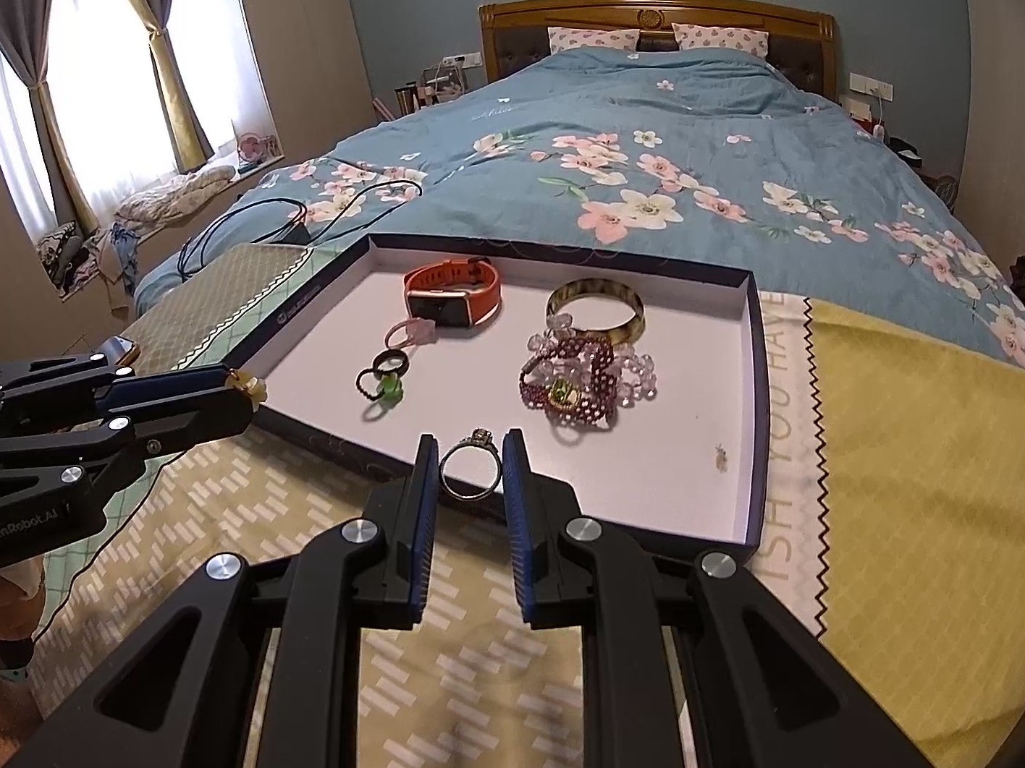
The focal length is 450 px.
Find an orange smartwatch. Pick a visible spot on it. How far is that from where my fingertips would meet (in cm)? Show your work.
Where the fingertips would meet: at (471, 461), depth ≈ 12.9 cm
Orange smartwatch: at (438, 296), depth ≈ 27.8 cm
Ahead = object depth − fingertip depth = 27.8 − 12.9 = 14.9 cm
Right of the fingertips ≈ -1.9 cm
Down from the fingertips ≈ -6.3 cm
Total distance = √(ahead² + right² + down²) = √(14.9² + (-1.9)² + (-6.3)²) = 16.3 cm
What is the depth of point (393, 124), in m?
1.264
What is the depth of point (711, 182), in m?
0.643
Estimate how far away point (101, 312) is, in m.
1.515
